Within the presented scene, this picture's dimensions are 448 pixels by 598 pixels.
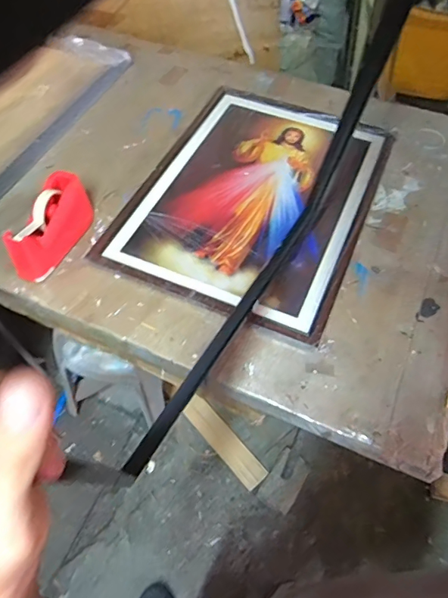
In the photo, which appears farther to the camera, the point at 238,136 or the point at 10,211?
the point at 238,136

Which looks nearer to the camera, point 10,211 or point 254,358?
point 254,358

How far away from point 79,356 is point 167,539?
641 millimetres

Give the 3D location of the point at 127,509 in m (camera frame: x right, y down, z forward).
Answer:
(-0.301, 0.656, 1.435)

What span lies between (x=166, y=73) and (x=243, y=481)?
1.236 m

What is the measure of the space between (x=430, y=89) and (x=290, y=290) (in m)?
2.159

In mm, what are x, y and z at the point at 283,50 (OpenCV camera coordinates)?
(234, -978, 1812)

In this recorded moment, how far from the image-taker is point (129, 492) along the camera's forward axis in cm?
146.3

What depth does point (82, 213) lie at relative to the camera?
0.925 m

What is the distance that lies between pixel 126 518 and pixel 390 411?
101.8 cm

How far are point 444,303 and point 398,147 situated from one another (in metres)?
0.448

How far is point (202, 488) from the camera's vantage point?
57.34 inches

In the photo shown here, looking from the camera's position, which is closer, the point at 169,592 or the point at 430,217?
the point at 430,217

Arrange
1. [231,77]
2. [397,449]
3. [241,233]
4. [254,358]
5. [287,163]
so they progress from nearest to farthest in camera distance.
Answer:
[397,449] → [254,358] → [241,233] → [287,163] → [231,77]

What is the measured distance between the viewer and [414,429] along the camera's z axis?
724 mm

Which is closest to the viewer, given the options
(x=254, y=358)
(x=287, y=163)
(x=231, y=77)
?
(x=254, y=358)

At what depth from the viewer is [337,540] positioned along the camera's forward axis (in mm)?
1370

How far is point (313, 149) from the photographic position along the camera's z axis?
1.096 metres

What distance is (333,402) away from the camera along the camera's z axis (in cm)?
75.1

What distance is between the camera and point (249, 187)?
3.397ft

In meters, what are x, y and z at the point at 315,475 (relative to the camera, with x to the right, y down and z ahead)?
(0.290, 0.557, 1.451)

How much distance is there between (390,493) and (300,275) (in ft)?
3.091

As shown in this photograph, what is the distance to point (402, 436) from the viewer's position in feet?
2.354
